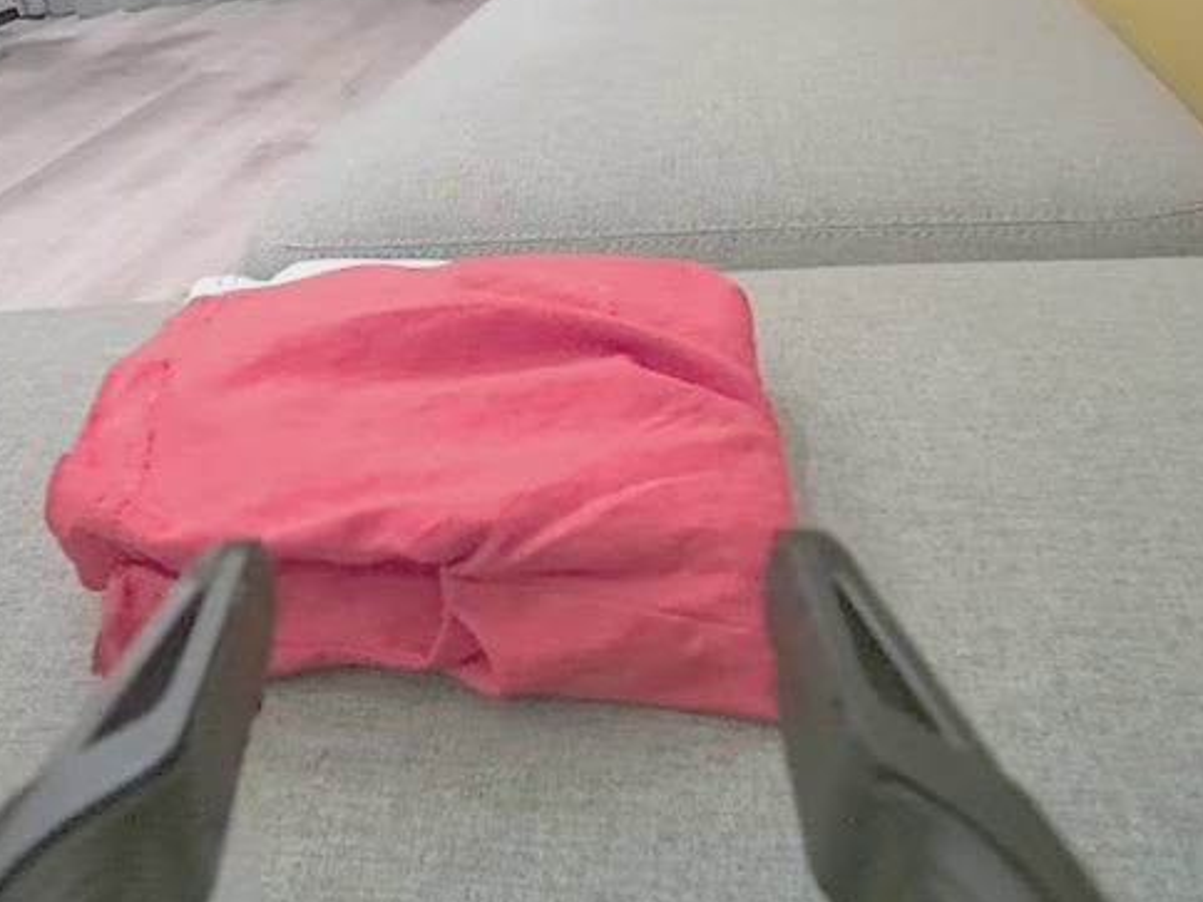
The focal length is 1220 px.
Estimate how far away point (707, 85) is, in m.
0.72
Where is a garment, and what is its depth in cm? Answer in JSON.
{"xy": [483, 423], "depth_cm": 26.6}
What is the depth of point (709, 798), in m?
0.22
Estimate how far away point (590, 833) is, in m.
0.22
